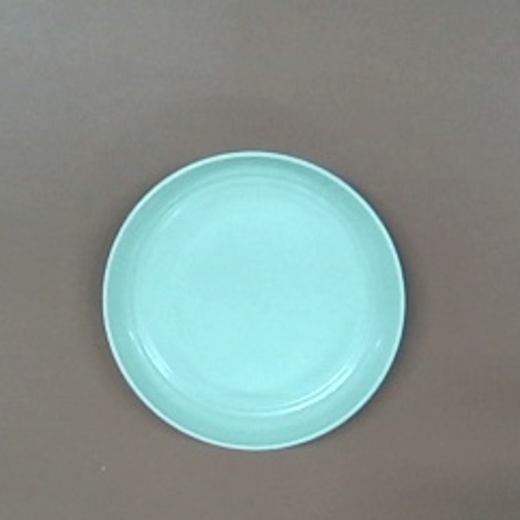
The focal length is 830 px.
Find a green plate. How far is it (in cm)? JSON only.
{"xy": [254, 297], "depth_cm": 56.7}
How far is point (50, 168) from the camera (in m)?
0.557
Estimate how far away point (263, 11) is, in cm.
53.0
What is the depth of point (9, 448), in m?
0.603
